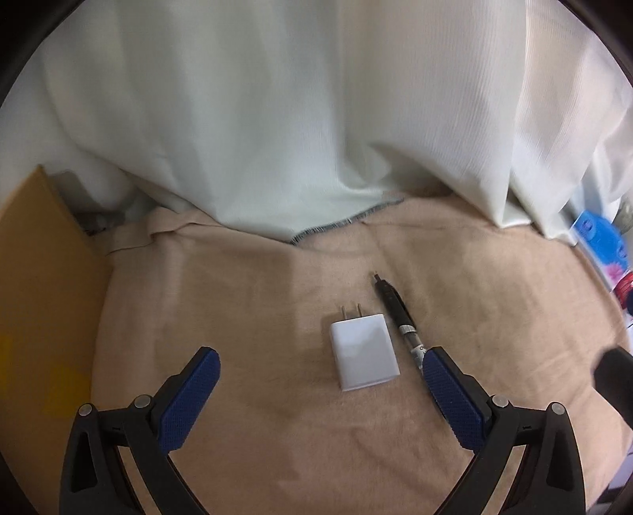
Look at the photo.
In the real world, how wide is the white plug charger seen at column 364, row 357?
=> Looks like 4.0 centimeters.
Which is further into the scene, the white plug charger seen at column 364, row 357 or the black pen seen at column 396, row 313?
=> The black pen is farther.
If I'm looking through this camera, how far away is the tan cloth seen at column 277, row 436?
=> It's 14.5 centimeters away.
